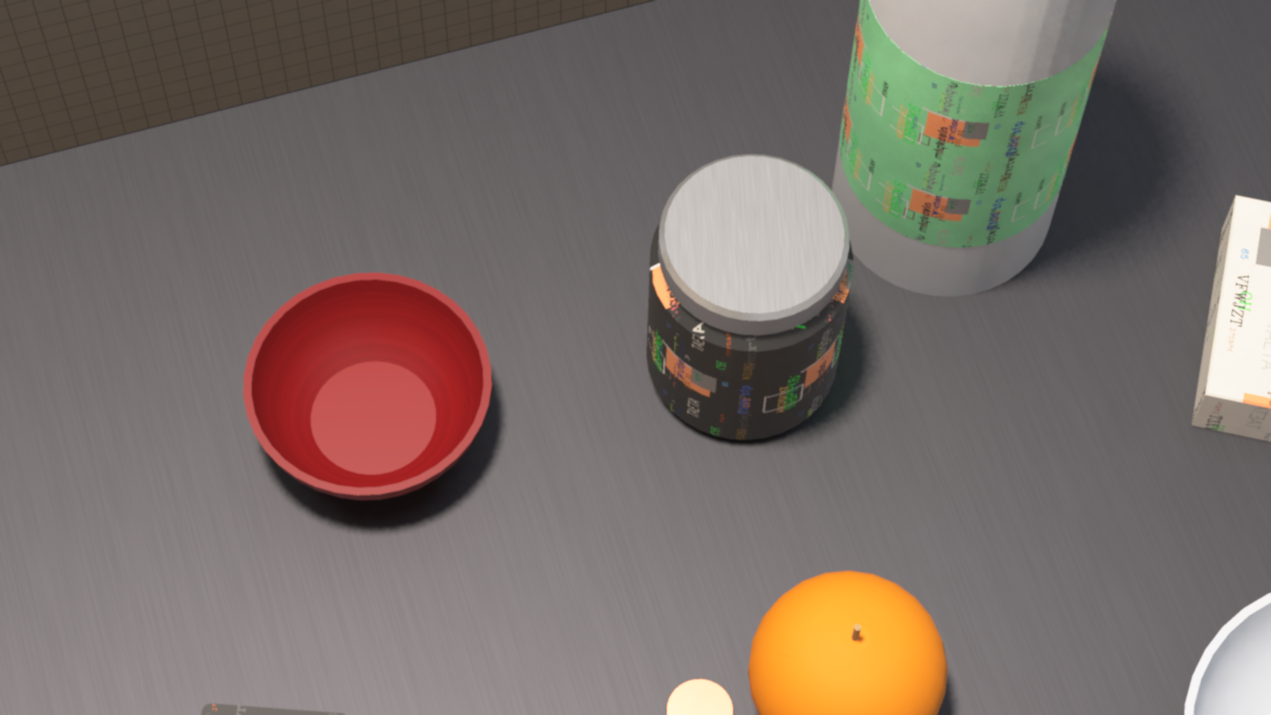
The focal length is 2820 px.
<question>Tell me the distance between the bowl near (368, 386) and the jar near (747, 296). (Unit: m) Return JSON.</question>
<answer>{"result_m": 0.171}</answer>
<question>What's the distance from my viewpoint to the spot at (891, 225) (m)? Return JSON.</question>
<answer>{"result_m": 1.072}</answer>
<question>The jar near (747, 296) is how far from the camera (m)? Return JSON.</question>
<answer>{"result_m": 0.991}</answer>
